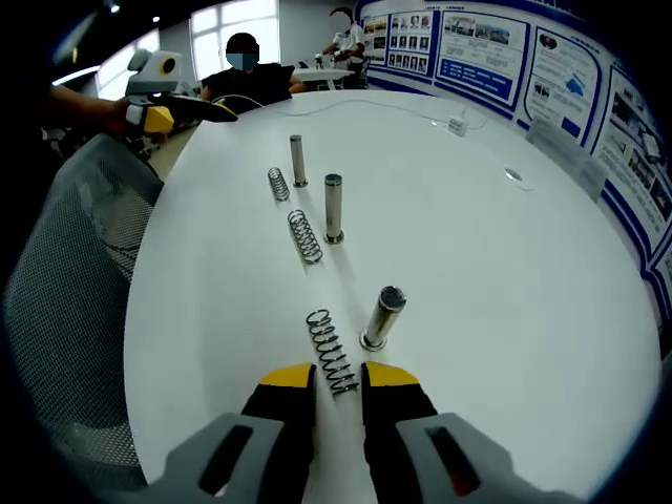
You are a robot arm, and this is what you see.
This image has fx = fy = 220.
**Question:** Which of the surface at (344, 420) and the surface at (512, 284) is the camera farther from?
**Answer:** surface at (512, 284)

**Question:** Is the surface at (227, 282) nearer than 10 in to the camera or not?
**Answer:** Yes.

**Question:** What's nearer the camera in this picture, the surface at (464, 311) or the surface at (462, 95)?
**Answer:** surface at (464, 311)

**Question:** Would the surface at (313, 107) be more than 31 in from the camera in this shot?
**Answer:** No.

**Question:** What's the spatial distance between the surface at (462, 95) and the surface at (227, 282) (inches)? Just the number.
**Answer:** 109.6

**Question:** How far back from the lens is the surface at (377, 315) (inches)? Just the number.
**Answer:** 3.7

